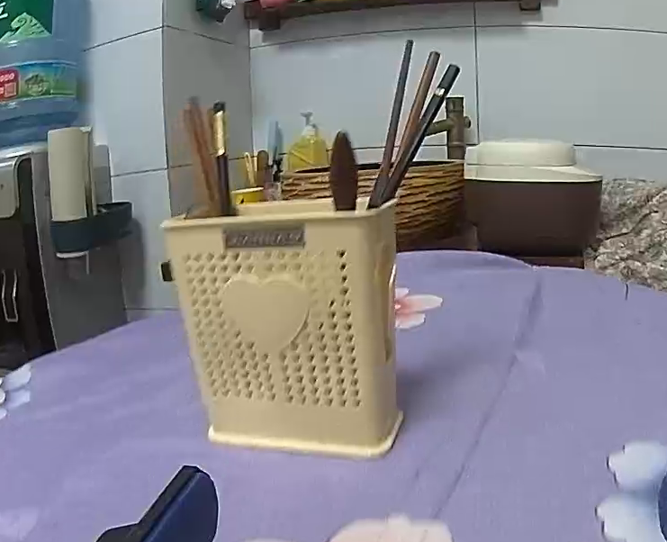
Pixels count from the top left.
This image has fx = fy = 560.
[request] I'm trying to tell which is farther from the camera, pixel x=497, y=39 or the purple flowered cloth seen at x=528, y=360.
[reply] pixel x=497, y=39
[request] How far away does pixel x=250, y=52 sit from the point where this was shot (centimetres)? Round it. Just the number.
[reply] 140
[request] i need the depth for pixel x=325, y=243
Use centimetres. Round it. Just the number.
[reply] 31
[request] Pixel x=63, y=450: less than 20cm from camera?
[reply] No
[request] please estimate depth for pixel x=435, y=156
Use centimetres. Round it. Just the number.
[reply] 130
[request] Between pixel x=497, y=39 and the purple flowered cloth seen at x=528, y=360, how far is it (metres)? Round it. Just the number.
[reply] 1.02
